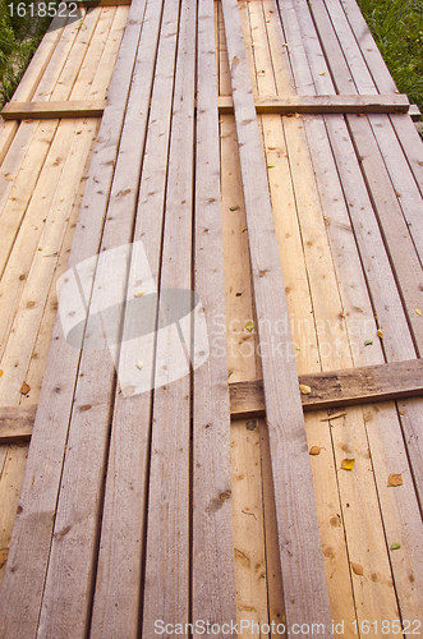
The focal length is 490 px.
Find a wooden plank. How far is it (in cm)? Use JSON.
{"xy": [323, 105], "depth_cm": 235.5}
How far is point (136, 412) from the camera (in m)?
1.500
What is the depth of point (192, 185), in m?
2.033
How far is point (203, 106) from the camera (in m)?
2.315
